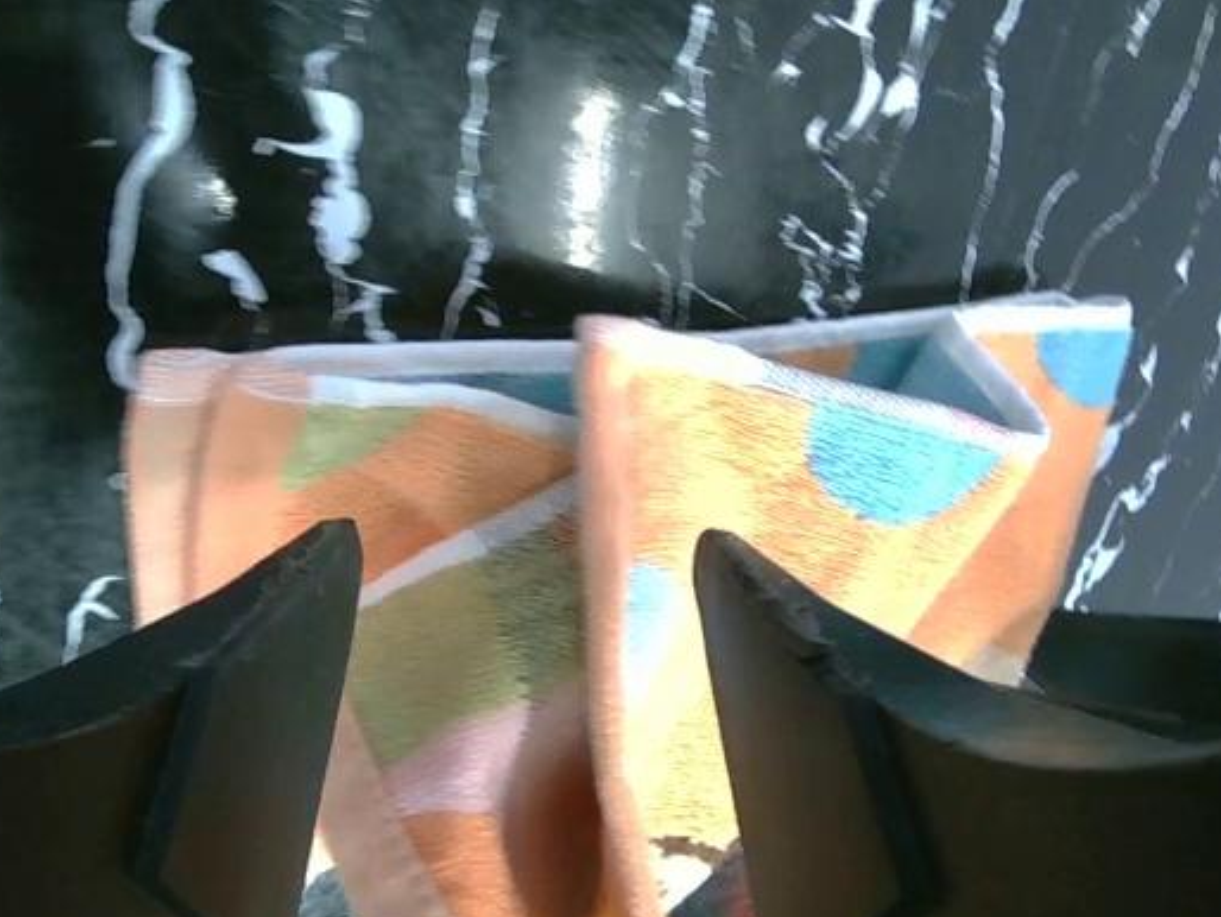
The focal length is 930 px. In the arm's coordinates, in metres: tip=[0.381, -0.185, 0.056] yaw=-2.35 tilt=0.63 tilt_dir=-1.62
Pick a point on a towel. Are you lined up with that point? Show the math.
Towel: pixel (526, 789)
Where the gripper would land if lowered vertically: (460, 474)
Offset right in the picture ≈ -0.002 m
Offset up in the picture ≈ -0.049 m
Picture right, in the arm's axes = (cos(yaw), sin(yaw)) = (cos(-2.35), sin(-2.35)) = (-0.703, -0.711)
Picture up, in the arm's axes = (-sin(yaw), cos(yaw)) = (0.711, -0.703)
Move = offset right * picture right + offset up * picture up = -0.002 * (-0.703, -0.711) + (-0.049) * (0.711, -0.703) = (-0.033, 0.036) m
Target = tip + move = (0.381, -0.185) + (-0.033, 0.036) = (0.348, -0.149) m
Distance to move = sqrt((-0.033)^2 + 0.036^2) = 0.049 m
Lined up (within 0.02 m)? 0.049 >= 0.02, so no
